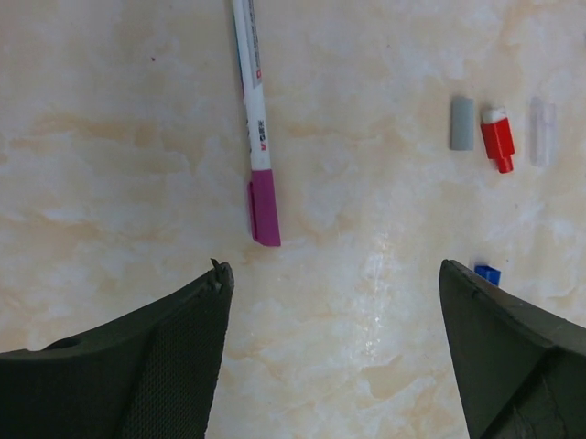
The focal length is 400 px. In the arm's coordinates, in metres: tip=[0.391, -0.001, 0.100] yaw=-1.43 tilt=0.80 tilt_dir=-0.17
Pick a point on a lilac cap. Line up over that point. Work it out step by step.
Lilac cap: pixel (263, 209)
Going straight down, the gripper lands at: (296, 237)
Offset right in the image ≈ -0.020 m
Offset up in the image ≈ 0.018 m
Image right, in the arm's axes = (cos(yaw), sin(yaw)) = (cos(-1.43), sin(-1.43)) = (0.140, -0.990)
Image up, in the arm's axes = (-sin(yaw), cos(yaw)) = (0.990, 0.140)
Move = offset right × image right + offset up × image up = -0.020 × (0.140, -0.990) + 0.018 × (0.990, 0.140) = (0.015, 0.022) m
Goal = tip + move = (0.391, -0.001) + (0.015, 0.022) = (0.406, 0.021) m
Distance to move = √(0.015² + 0.022²) = 0.027 m
Lined up before moving (within 0.02 m)? 0.027 ≥ 0.02, so no
